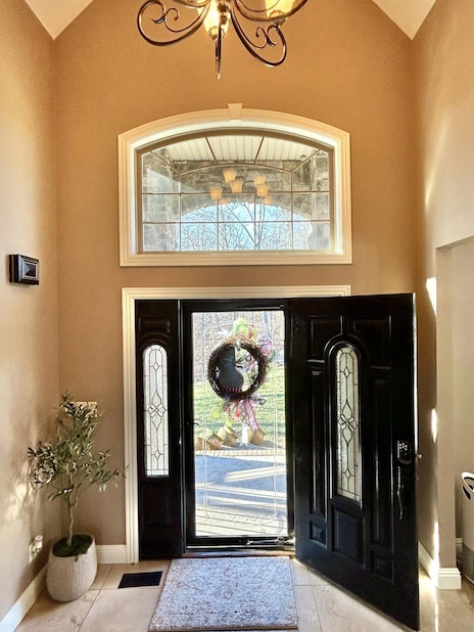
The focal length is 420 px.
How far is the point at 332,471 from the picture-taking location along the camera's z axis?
289 centimetres

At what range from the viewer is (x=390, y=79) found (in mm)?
3113

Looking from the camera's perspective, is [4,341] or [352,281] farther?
[352,281]

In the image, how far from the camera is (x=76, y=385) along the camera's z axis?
3.19 m

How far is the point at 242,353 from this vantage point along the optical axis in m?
3.28

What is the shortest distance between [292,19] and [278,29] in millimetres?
1733

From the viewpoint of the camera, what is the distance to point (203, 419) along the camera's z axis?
3313 mm

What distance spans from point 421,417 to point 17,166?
3236mm

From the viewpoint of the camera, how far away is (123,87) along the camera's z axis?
3.18 m

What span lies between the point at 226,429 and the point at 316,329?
109 centimetres

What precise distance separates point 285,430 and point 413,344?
1.31 metres

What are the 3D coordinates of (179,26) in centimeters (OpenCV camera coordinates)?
(-42, -215, 313)

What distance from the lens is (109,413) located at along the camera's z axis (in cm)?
318

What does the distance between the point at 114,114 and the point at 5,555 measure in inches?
119

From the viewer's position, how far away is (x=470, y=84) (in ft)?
7.72

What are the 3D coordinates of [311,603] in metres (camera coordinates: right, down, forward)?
(0.48, 1.85, 2.67)

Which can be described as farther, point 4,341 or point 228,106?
point 228,106

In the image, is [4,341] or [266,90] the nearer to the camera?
[4,341]

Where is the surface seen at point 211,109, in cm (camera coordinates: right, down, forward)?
(-18, -155, 316)

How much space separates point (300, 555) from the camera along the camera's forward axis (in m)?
3.09

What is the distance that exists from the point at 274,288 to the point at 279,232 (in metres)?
0.47
